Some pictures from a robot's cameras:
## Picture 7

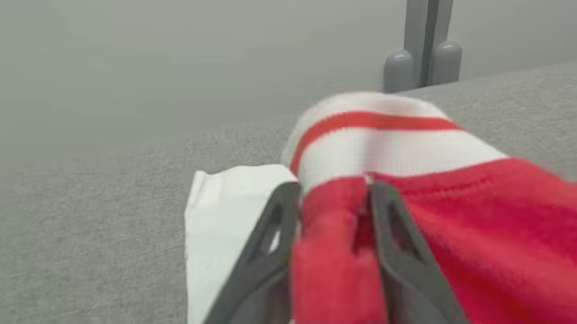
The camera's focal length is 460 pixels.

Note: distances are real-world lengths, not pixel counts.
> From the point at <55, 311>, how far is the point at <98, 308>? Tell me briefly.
roughly 1.7 cm
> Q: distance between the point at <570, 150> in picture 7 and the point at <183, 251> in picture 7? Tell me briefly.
Estimated: 18.8 cm.
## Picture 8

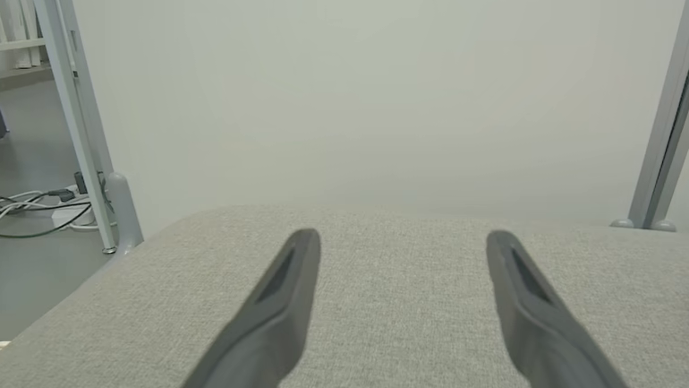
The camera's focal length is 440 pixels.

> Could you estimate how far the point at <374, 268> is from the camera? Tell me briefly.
Estimated at 36.3 cm.
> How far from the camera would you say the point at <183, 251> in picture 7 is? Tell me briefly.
Roughly 19.7 cm from the viewpoint.
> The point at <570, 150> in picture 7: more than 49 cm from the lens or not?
nope
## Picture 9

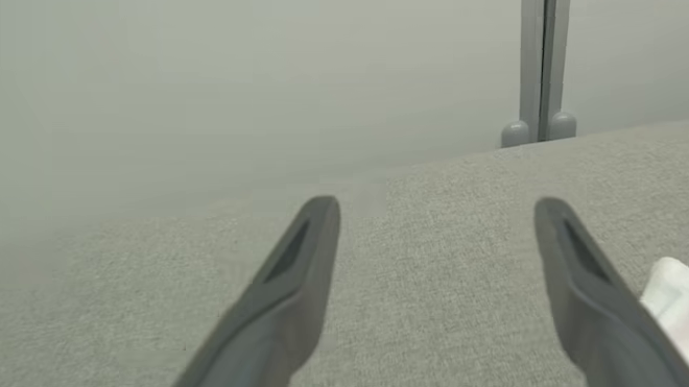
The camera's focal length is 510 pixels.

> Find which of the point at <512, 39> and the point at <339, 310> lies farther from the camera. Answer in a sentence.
The point at <512, 39> is the more distant one.
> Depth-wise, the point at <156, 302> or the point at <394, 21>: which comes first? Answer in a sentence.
The point at <156, 302> is closer to the camera.
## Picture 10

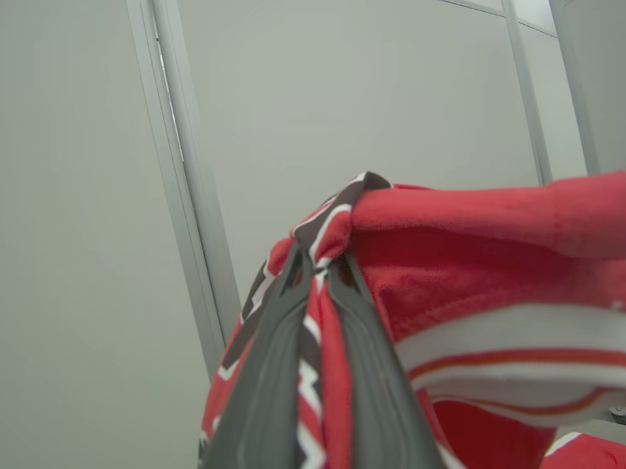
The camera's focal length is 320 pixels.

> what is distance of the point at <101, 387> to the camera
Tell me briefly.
Around 39.7 cm.
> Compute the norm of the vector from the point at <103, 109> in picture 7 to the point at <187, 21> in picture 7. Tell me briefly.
Estimated: 14.6 cm.
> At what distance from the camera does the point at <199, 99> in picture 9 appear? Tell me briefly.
Around 63.9 cm.
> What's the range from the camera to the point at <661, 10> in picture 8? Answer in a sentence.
I'd estimate 55.1 cm.
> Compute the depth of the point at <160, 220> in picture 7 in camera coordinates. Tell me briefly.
Depth: 21.4 cm.
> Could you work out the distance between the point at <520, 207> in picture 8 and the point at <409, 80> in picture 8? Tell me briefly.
roughly 28.3 cm
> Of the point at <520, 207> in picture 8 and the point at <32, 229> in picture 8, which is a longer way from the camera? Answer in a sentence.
It's the point at <32, 229> in picture 8.
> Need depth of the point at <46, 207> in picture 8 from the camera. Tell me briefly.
Somewhere near 137.7 cm.
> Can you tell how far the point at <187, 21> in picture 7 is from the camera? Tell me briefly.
Roughly 49.7 cm.
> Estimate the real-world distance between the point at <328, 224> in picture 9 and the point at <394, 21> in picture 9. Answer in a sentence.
I get 53.4 cm.
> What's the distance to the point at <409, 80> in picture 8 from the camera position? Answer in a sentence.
I'd estimate 69.4 cm.
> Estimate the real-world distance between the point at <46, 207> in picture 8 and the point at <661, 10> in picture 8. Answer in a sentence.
That's roughly 154.7 cm.
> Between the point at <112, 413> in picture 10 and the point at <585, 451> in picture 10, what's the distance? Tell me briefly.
Close to 60.5 cm.
